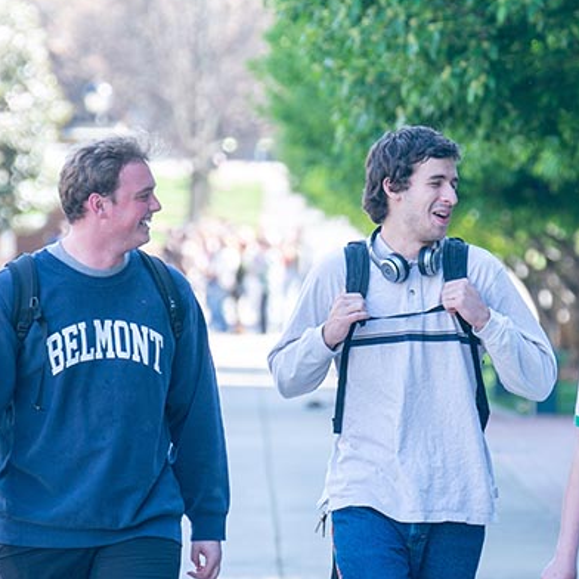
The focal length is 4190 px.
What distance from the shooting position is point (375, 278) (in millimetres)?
10599

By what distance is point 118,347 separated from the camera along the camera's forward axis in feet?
33.2

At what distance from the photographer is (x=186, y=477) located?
10.6 meters

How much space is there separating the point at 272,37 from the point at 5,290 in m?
36.6

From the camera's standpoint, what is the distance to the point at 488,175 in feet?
133

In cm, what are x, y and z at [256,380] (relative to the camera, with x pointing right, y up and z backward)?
(-44, -119, -5497)

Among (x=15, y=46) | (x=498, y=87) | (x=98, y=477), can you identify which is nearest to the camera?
(x=98, y=477)

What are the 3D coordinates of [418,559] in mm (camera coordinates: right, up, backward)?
(322, -672, -10426)

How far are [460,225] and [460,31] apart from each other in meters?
27.2

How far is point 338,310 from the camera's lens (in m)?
10.3

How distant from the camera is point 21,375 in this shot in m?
10.1

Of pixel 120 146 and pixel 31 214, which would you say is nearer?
pixel 120 146

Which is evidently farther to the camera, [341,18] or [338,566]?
[341,18]

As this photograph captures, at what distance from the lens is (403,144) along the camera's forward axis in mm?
10543

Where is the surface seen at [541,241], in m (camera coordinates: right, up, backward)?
(3.36, 0.64, -55.81)

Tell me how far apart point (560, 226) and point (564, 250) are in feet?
29.8

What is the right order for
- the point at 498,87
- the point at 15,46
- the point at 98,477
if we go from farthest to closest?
the point at 15,46 > the point at 498,87 > the point at 98,477

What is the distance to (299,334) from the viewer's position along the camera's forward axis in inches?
421

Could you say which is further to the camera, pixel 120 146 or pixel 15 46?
pixel 15 46

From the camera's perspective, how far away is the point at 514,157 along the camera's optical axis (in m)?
33.2

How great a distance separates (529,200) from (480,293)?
31963mm

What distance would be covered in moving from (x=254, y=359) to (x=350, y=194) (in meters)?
11.2

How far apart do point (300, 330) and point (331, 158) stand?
119ft
